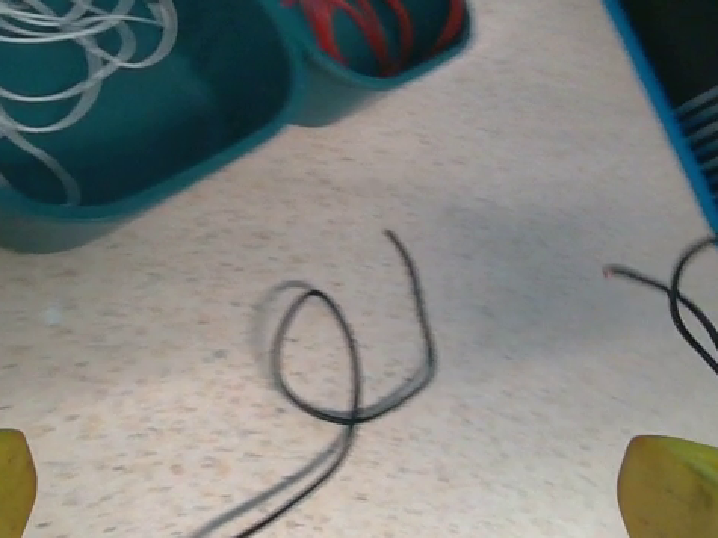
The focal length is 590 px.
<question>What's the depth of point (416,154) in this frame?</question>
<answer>39.6 cm</answer>
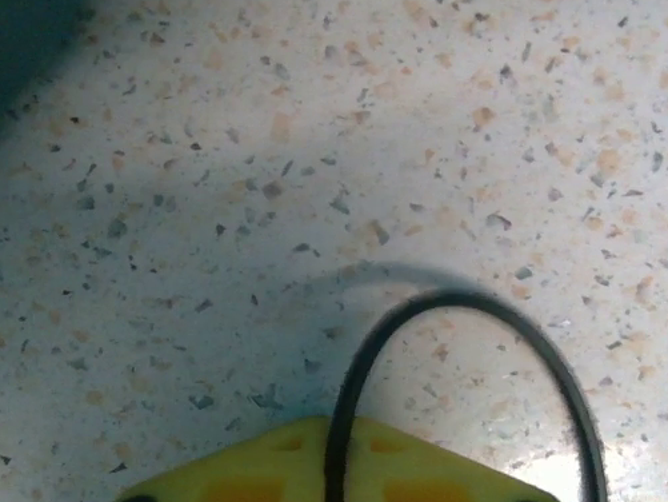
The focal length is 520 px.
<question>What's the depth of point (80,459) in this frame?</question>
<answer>9.5 cm</answer>
